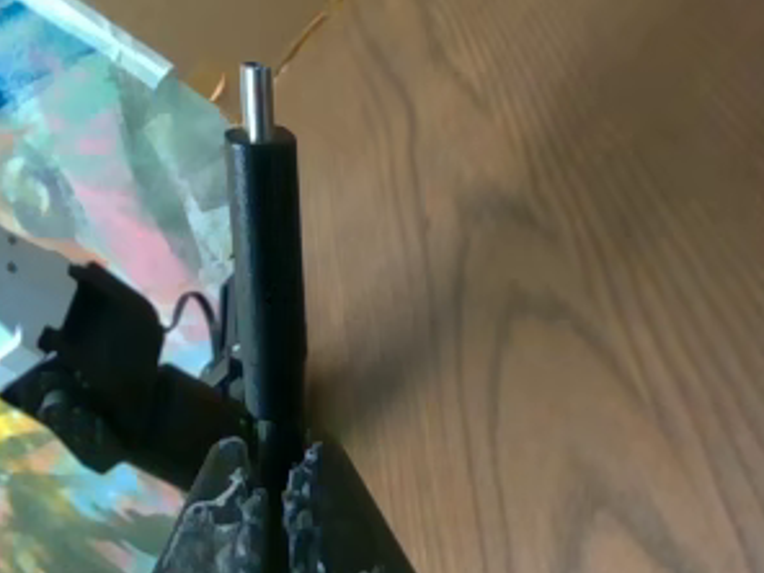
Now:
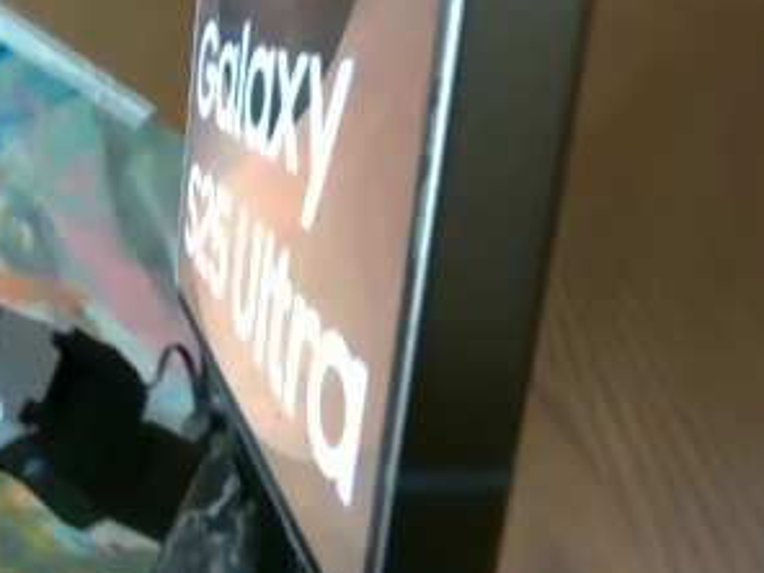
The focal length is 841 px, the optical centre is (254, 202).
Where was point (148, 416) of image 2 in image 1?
[166, 359]
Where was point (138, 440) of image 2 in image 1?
[156, 378]
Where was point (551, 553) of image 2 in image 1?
[587, 479]
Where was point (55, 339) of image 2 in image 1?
[71, 270]
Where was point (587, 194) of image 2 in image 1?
[622, 121]
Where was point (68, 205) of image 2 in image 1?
[84, 166]
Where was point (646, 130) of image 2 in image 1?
[686, 52]
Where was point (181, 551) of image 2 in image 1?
on the gripper
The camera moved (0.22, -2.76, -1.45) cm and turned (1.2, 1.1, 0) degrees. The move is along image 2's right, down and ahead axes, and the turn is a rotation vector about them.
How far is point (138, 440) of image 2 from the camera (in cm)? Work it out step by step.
Match in image 1: (156, 378)
Lens distortion: small
Corrected for the turn = (156, 378) rotated by (-1.2, -1.1, 0) degrees = (139, 397)
Disparity in y = 397 - 440 = -43 px
Pixels from centre = 397 - 202 = 195 px
Depth = (focal length * move down - pixels from centre * move ahead) / disparity = (841 * (-2.76) - 195 * (-1.45)) / (-43) = (-2321.16 - (-282.75)) / (-43) = -2038.41 / (-43) = 47.4 cm
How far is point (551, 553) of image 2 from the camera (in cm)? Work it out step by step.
Match in image 1: (587, 479)
Lens distortion: small
Corrected for the turn = (587, 479) rotated by (-1.2, -1.1, 0) degrees = (571, 497)
Disparity in y = 497 - 553 = -56 px
Pixels from centre = 497 - 202 = 295 px
Depth = (focal length * move down - pixels from centre * move ahead) / disparity = (841 * (-2.76) - 295 * (-1.45)) / (-56) = (-2321.16 - (-427.75)) / (-56) = -1893.41 / (-56) = 33.8 cm
